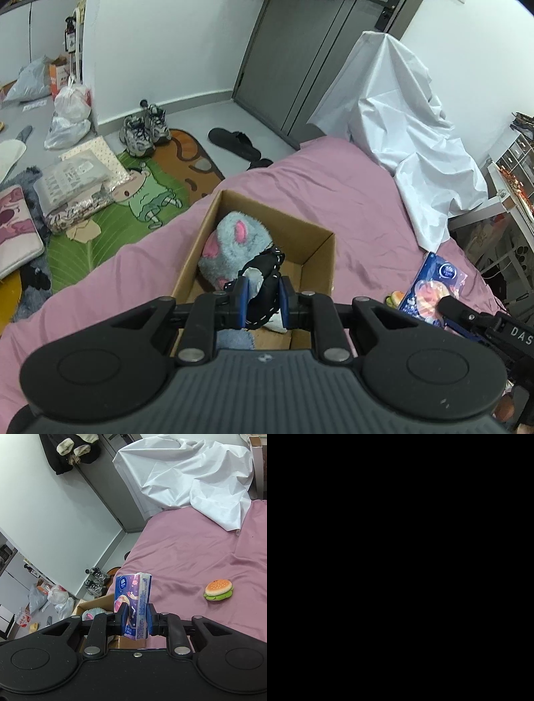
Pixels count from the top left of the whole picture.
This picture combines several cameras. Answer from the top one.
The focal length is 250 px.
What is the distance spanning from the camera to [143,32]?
754mm

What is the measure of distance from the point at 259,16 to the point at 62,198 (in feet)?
4.44

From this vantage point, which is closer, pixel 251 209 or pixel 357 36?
pixel 251 209

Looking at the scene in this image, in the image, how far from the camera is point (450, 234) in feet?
3.05

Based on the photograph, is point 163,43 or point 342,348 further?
point 163,43

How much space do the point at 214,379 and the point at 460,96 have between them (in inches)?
44.75

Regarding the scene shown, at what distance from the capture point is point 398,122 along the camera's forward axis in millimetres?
653

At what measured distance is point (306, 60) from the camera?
3.500 ft

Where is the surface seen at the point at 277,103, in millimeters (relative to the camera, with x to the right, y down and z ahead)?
(78, -689, 1310)

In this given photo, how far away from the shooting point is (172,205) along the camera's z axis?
88.9 centimetres

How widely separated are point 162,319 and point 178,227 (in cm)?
28.0

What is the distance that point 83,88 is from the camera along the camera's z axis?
783 millimetres

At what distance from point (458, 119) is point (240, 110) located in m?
1.24

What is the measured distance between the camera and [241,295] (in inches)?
4.29

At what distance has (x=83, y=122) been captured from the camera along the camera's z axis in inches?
33.58

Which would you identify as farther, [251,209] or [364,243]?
[364,243]

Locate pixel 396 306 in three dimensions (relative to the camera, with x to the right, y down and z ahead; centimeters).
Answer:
(21.0, 13.3, 34.2)

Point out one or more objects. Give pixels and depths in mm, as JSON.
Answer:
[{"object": "pink bedsheet", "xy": [350, 200], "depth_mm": 497}]
